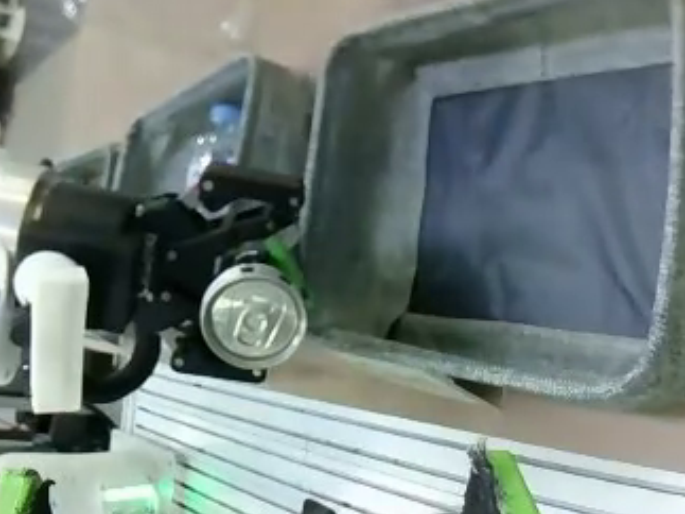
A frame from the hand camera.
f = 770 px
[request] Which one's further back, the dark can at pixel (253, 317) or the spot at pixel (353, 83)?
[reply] spot at pixel (353, 83)
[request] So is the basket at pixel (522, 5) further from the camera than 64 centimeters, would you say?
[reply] No
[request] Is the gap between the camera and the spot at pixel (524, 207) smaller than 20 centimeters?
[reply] No
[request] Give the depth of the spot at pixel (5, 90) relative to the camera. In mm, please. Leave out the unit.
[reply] 4535
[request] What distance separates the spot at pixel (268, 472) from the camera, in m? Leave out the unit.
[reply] 0.922
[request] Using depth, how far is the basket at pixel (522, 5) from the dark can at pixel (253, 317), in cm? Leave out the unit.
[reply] 24.2
